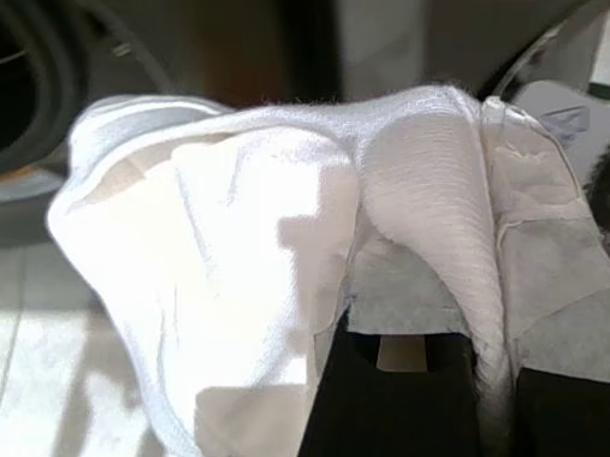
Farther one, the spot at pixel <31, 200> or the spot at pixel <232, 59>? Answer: the spot at pixel <31, 200>
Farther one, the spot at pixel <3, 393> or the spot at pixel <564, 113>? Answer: the spot at pixel <3, 393>
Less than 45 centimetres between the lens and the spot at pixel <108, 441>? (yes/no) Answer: no
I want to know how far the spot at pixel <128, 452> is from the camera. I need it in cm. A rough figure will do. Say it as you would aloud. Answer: ninety-three centimetres
